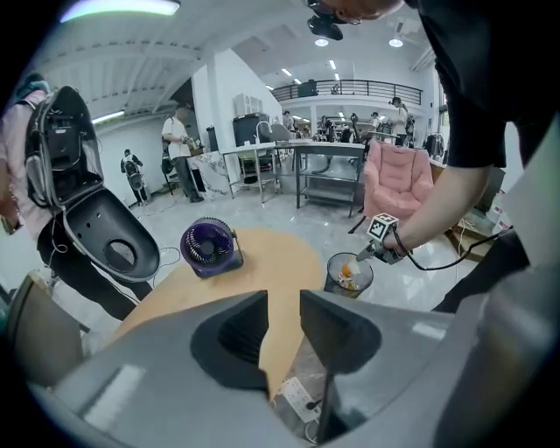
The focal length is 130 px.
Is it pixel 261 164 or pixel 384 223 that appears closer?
pixel 384 223

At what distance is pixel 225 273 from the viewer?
15.99 inches

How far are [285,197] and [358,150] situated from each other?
1.216 meters

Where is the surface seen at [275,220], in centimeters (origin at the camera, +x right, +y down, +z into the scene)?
(-7.5, -8.0, 151.3)

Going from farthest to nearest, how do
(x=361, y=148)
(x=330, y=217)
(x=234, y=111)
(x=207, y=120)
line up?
(x=234, y=111) > (x=207, y=120) > (x=330, y=217) > (x=361, y=148)

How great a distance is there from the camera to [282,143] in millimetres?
2055

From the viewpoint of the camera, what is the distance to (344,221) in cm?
138.5

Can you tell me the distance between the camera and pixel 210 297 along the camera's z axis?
1.109ft

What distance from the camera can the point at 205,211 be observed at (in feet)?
6.125

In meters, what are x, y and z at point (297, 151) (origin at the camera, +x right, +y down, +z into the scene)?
(0.170, -0.793, 1.278)

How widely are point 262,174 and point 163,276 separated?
2017 mm

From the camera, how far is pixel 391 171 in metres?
1.057

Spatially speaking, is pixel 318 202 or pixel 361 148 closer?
pixel 361 148

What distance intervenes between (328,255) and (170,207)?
115.71 inches

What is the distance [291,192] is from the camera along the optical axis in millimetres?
2142

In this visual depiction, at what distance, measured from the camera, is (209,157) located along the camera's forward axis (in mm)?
1891

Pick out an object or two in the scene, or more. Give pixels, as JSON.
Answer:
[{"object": "bin", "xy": [347, 275]}]

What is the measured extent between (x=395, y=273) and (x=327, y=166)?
4.119 ft
